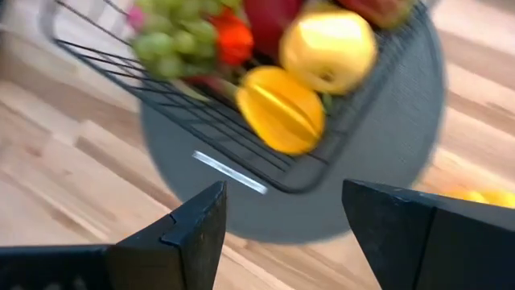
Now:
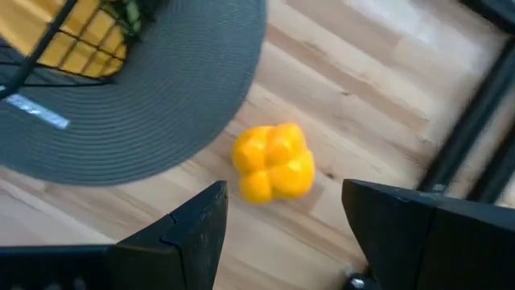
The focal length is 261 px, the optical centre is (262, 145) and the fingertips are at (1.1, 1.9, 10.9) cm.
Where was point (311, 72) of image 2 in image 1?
[499, 132]
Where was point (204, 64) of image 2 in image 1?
[385, 131]
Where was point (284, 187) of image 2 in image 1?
out of view
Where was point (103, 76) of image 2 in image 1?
[304, 152]
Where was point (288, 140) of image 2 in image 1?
out of view
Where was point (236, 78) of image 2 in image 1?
[418, 142]
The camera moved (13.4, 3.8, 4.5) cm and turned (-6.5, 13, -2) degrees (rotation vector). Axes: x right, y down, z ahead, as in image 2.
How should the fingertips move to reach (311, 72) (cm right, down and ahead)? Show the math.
Match in image 1: (499, 132)
Lens distortion: small
Corrected for the turn = (499, 132) rotated by (6.5, -13, 2) degrees = (410, 112)
Parallax in x = 410 − 311 = 99 px
Pixels from centre = 410 − 262 = 148 px
Depth = (focal length × move right − pixels from centre × move ahead) / parallax = (261 × 13.4 − 148 × 4.5) / 99 = (3497.4 − 666) / 99 = 2831.4 / 99 = 28.6 cm
Right of the camera = (x − centre x) × depth / focal length = (311 − 262) × 28.6 / 261 = 5.4 cm
Down from the camera = (y − centre y) × depth / focal length = (72 − 145) × 28.6 / 261 = -8.0 cm
Offset = (right, down, depth) − fingertips = (5.4, -8.0, 28.6) − (1.1, 1.9, 10.9) = (4.3, -9.9, 17.7) cm
Between the fingers? no
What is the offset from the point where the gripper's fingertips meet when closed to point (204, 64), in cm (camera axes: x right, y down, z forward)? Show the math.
Match in image 1: (385, 131)
Lens distortion: small
Corrected for the turn = (385, 131) rotated by (6.5, -13, 2) degrees = (320, 106)
Parallax in x = 320 − 204 = 116 px
Pixels from centre = 320 − 262 = 58 px
Depth = (focal length × move right − pixels from centre × move ahead) / parallax = (261 × 13.4 − 58 × 4.5) / 116 = (3497.4 − 261) / 116 = 3236.4 / 116 = 27.9 cm
Right of the camera = (x − centre x) × depth / focal length = (204 − 262) × 27.9 / 261 = -6.2 cm
Down from the camera = (y − centre y) × depth / focal length = (64 − 145) × 27.9 / 261 = -8.7 cm
Offset = (right, down, depth) − fingertips = (-6.2, -8.7, 27.9) − (1.1, 1.9, 10.9) = (-7.3, -10.6, 17.0) cm
Between the fingers? no
